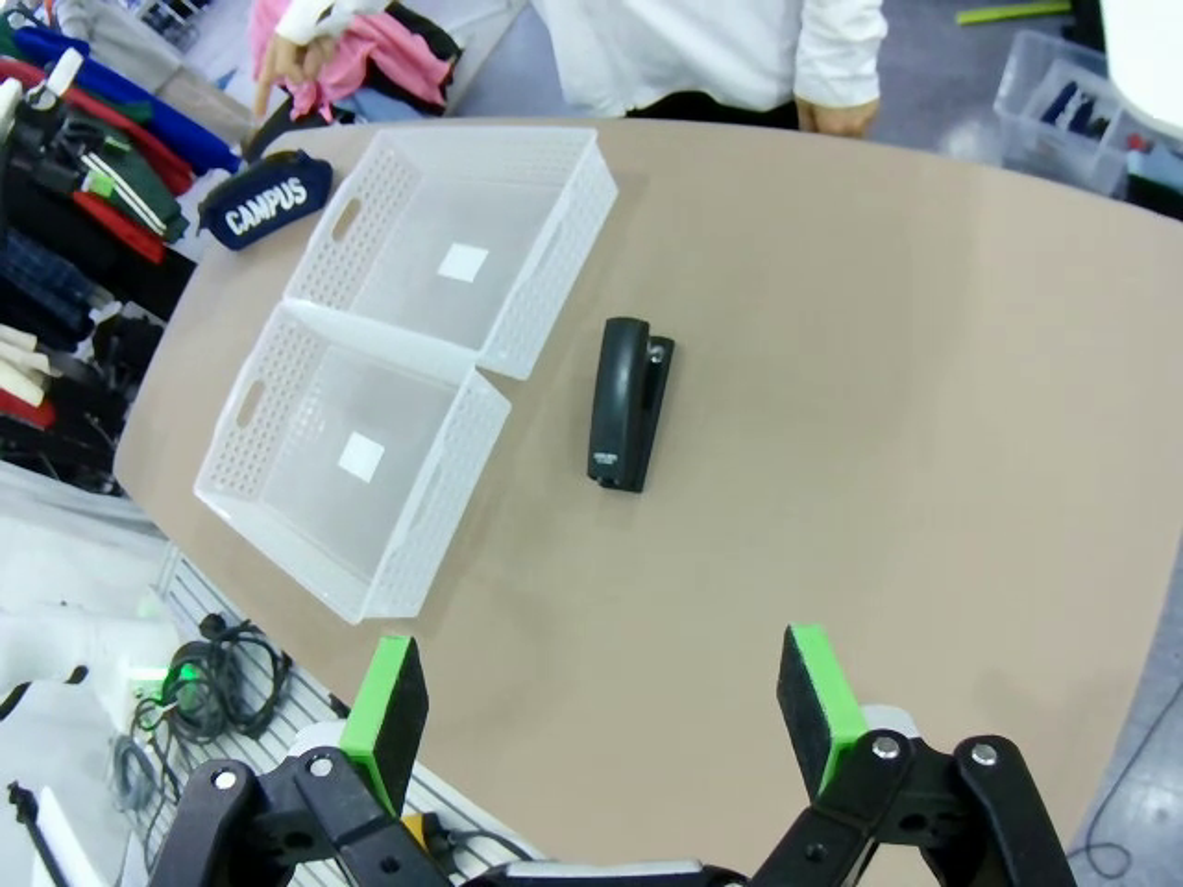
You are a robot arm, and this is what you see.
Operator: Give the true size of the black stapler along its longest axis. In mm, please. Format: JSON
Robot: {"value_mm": 116}
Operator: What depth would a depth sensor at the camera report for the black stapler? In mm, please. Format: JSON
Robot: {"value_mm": 448}
